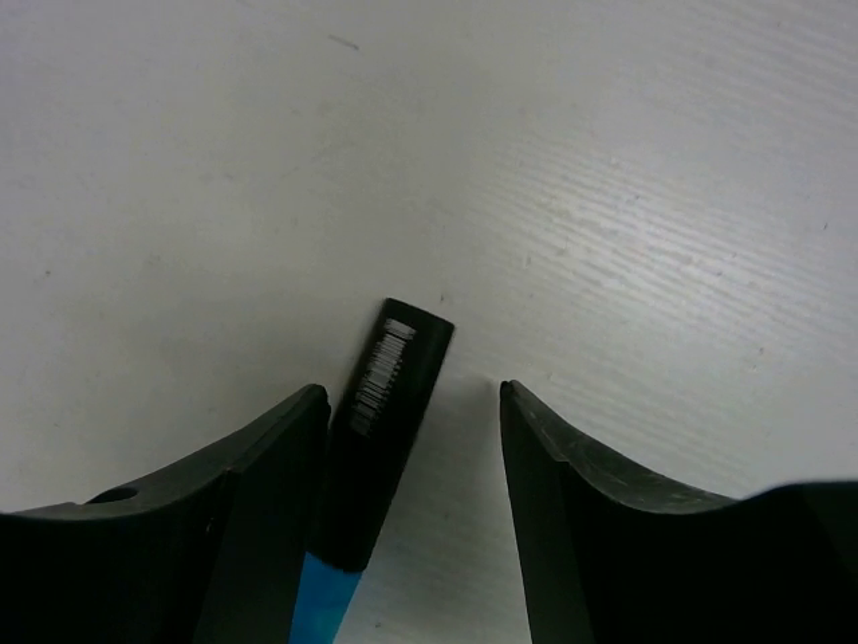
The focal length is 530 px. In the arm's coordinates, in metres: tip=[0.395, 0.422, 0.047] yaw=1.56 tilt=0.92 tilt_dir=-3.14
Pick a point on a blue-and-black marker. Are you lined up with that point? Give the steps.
Blue-and-black marker: at (382, 416)
Where the gripper would land if lowered vertically: (413, 394)
Offset right in the image ≈ -0.009 m
Offset up in the image ≈ -0.006 m
Image right, in the arm's axes = (cos(yaw), sin(yaw)) = (cos(1.56), sin(1.56)) = (0.011, 1.000)
Image up, in the arm's axes = (-sin(yaw), cos(yaw)) = (-1.000, 0.011)
Move = offset right * image right + offset up * image up = -0.009 * (0.011, 1.000) + (-0.006) * (-1.000, 0.011) = (0.006, -0.009) m
Goal = tip + move = (0.395, 0.422) + (0.006, -0.009) = (0.401, 0.413) m
Length of the move = sqrt(0.006^2 + (-0.009)^2) = 0.011 m
Lined up (within 0.02 m)? 0.011 < 0.02, so yes
